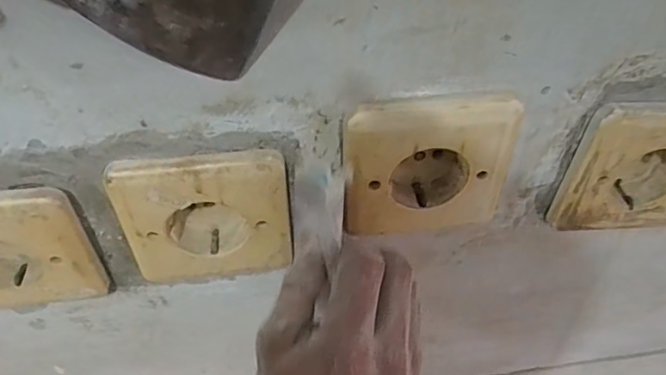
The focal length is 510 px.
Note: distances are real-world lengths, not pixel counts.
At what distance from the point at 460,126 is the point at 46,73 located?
0.548ft

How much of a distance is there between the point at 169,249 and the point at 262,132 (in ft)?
0.265

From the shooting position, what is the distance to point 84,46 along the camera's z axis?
0.613 feet

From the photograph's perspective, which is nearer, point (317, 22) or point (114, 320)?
point (317, 22)

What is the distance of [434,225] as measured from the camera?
26.6cm

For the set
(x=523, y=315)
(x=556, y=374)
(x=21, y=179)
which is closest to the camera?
(x=21, y=179)

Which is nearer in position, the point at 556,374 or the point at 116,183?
the point at 116,183

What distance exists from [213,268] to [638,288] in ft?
0.972

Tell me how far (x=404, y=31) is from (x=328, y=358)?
0.135 metres

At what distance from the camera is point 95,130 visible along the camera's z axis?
8.35 inches

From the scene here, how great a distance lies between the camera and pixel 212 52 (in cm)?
19.0

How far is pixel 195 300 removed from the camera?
0.995ft

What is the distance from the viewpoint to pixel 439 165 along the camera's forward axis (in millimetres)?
264

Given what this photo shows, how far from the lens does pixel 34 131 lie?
0.209 meters

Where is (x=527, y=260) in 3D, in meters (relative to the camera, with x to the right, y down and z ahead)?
(0.122, 0.045, 0.320)

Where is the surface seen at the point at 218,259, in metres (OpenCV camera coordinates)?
(-0.059, 0.037, 0.265)

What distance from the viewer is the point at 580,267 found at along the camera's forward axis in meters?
0.330

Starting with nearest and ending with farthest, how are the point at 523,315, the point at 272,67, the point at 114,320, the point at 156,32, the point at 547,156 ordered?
the point at 156,32
the point at 272,67
the point at 547,156
the point at 114,320
the point at 523,315

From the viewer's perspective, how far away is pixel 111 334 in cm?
31.3

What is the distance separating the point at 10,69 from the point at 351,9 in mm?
128

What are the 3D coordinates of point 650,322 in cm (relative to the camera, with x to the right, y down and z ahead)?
(24.8, 10.6, 39.9)

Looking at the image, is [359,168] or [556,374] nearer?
[359,168]

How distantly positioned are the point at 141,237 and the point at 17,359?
0.156 metres
